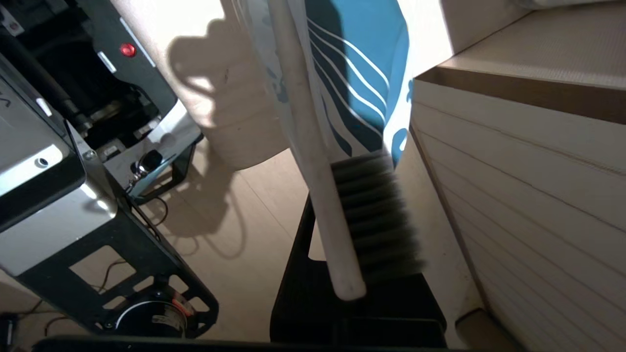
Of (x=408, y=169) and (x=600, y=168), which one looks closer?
(x=600, y=168)

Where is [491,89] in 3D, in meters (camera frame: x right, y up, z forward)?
(0.117, 0.057, 0.210)

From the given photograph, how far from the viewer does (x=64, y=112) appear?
0.413 m

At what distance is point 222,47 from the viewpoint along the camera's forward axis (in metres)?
0.218

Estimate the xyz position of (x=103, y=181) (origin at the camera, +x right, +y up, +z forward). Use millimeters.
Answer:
(-260, -8, 388)

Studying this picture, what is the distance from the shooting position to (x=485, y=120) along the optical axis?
654mm

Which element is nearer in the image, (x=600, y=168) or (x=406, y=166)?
(x=600, y=168)

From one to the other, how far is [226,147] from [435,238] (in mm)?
1277

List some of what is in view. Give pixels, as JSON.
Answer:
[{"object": "toothbrush", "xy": [313, 147]}]

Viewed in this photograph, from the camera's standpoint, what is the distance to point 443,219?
1.327 meters

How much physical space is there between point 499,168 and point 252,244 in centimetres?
81.4

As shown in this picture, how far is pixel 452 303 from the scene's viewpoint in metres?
1.509

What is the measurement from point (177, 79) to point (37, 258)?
0.321 m

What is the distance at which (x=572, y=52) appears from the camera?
0.175 metres

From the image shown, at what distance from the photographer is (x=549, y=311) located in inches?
34.55

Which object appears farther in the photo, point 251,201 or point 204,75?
point 251,201

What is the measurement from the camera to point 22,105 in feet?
1.084

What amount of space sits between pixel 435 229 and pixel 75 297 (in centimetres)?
123.8
